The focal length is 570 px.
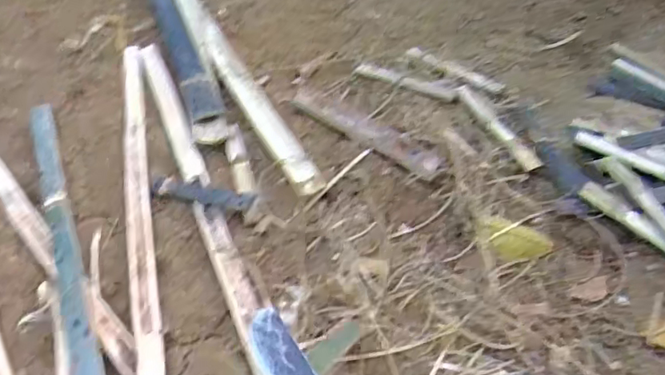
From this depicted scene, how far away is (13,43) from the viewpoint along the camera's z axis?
1.151 metres

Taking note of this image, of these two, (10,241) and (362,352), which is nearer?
(362,352)

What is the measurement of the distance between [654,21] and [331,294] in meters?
1.030

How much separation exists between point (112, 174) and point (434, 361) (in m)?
0.563

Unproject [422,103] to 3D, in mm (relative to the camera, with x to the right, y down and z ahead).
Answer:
(160, -150, 1016)

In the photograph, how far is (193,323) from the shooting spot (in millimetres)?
731

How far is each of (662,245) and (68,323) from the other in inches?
31.39

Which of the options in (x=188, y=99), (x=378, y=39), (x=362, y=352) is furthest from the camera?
(x=378, y=39)

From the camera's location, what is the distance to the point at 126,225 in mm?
798

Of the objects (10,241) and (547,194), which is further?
(547,194)

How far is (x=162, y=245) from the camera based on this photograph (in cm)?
81.6

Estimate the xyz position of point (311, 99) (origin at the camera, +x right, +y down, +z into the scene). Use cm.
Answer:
(-3.8, -16.1, 103.7)

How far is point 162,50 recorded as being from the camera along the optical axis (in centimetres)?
111.5

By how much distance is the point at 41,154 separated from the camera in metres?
0.876

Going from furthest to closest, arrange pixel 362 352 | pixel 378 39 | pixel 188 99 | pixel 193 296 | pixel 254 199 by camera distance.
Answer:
pixel 378 39 → pixel 188 99 → pixel 254 199 → pixel 193 296 → pixel 362 352

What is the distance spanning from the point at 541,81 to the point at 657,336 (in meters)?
0.506

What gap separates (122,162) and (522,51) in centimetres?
80.8

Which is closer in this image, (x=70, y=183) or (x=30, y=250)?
(x=30, y=250)

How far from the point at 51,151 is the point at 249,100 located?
1.104 ft

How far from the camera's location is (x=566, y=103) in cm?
101.0

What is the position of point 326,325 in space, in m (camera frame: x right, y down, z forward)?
(-0.007, 0.176, 0.721)

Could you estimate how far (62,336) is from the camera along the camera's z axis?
69.2cm

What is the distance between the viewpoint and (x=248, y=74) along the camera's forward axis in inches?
42.94
